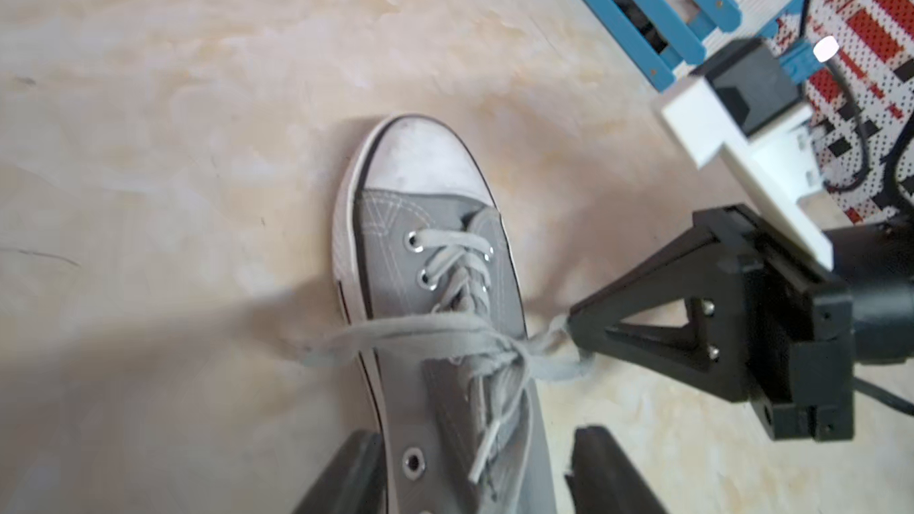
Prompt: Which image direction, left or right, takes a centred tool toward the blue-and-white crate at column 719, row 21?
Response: right

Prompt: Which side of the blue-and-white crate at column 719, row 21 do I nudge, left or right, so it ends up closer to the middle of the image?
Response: right

